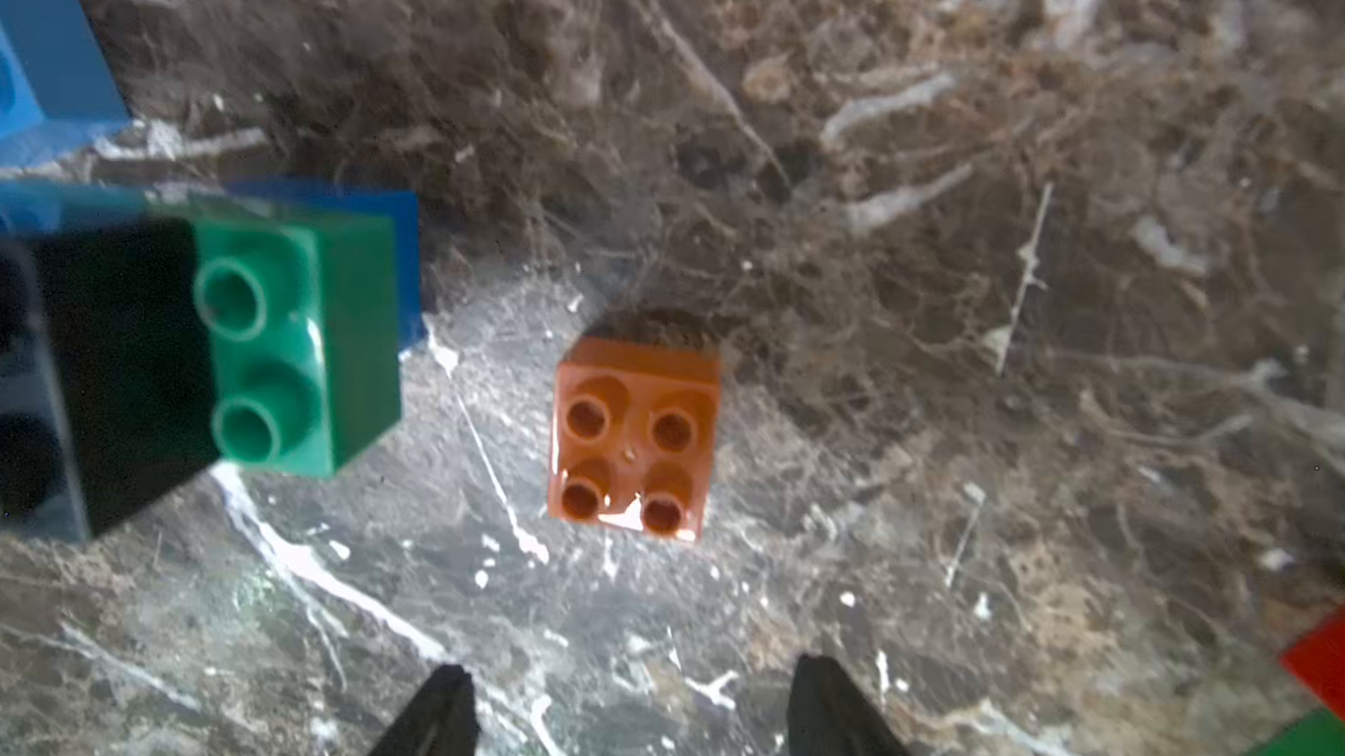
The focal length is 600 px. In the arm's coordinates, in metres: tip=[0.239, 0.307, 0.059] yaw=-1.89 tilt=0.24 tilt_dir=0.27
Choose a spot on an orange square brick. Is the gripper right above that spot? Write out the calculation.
Orange square brick: pixel (629, 436)
Where the gripper would land: (669, 522)
Offset right in the image ≈ -0.006 m
Offset up in the image ≈ 0.028 m
Image right, in the arm's axes = (cos(yaw), sin(yaw)) = (cos(-1.89), sin(-1.89)) = (-0.314, -0.949)
Image up, in the arm's axes = (-sin(yaw), cos(yaw)) = (0.949, -0.314)
Move = offset right * image right + offset up * image up = -0.006 * (-0.314, -0.949) + 0.028 * (0.949, -0.314) = (0.028, -0.003) m
Goal = tip + move = (0.239, 0.307) + (0.028, -0.003) = (0.267, 0.304) m
Length of the move = sqrt(0.028^2 + (-0.003)^2) = 0.028 m
Lined up (within 0.02 m)? 0.028 >= 0.02, so no
